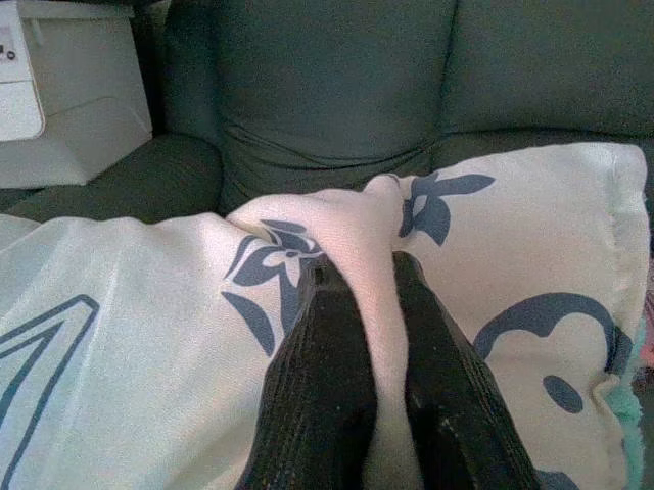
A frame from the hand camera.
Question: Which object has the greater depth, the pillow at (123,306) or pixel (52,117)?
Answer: Pixel (52,117)

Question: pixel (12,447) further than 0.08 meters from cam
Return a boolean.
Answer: True

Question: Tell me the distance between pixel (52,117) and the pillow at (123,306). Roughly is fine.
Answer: 65 centimeters

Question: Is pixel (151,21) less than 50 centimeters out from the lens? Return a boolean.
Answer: False

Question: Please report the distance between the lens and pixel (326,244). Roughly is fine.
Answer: 8 centimeters

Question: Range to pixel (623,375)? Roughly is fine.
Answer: 11 centimeters

